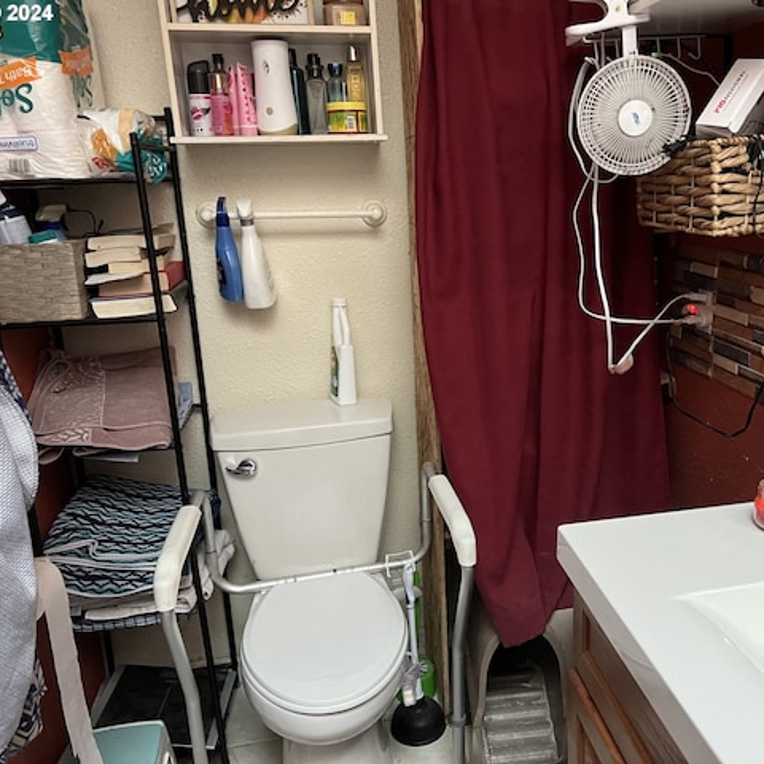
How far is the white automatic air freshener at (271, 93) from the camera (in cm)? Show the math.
Edge pixels: (269, 39), (279, 135)
Actual size: about 21.3 cm
Apparent size = sqrt((279 - 269)^2 + (135 - 39)^2) = 97 px
Focal length: about 770 px
Distance = focal length * actual size / apparent size = 770 * 21.3 / 97 = 169.1 cm
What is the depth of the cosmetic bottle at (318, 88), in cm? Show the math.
Edge pixels: (314, 53), (319, 135)
Actual size: about 19.1 cm
Apparent size = sqrt((319 - 314)^2 + (135 - 53)^2) = 82 px
Distance = focal length * actual size / apparent size = 770 * 19.1 / 82 = 179.4 cm
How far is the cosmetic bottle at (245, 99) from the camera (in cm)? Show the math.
Edge pixels: (238, 61), (246, 137)
Actual size: about 16.7 cm
Apparent size = sqrt((246 - 238)^2 + (137 - 61)^2) = 76 px
Distance = focal length * actual size / apparent size = 770 * 16.7 / 76 = 169.2 cm
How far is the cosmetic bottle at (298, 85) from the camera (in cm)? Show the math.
Edge pixels: (294, 49), (305, 135)
Actual size: about 19.7 cm
Apparent size = sqrt((305 - 294)^2 + (135 - 49)^2) = 87 px
Distance = focal length * actual size / apparent size = 770 * 19.7 / 87 = 174.4 cm
